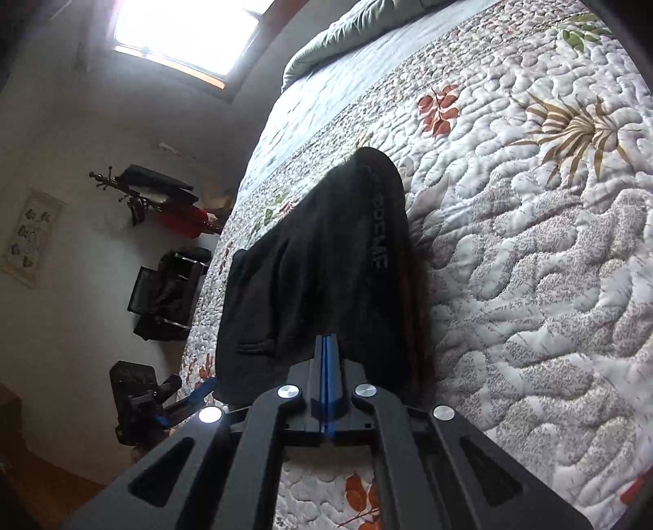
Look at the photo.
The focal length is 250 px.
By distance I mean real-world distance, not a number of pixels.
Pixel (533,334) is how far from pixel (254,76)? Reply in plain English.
Best guess: 226 cm.
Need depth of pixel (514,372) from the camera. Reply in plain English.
Approximately 9 cm.
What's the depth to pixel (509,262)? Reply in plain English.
Estimated at 11 cm.
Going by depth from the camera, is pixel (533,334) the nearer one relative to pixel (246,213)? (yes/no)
Yes
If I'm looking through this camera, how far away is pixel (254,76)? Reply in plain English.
The camera is 147 cm from pixel (254,76).
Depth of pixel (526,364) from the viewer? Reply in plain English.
Looks like 8 cm.
